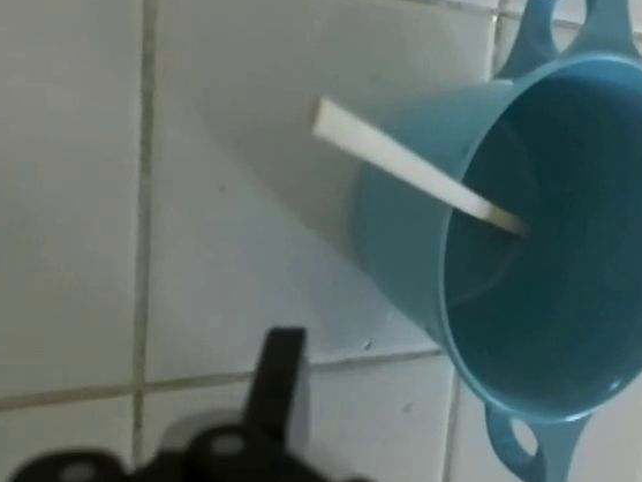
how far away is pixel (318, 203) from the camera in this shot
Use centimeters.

24.7 cm

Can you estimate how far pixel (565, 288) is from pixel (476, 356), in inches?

1.5 in

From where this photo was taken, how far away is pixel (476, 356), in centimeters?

24.9 cm

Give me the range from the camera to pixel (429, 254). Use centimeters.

19.5 cm

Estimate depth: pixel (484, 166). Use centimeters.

26.2 cm

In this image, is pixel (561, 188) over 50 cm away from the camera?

No

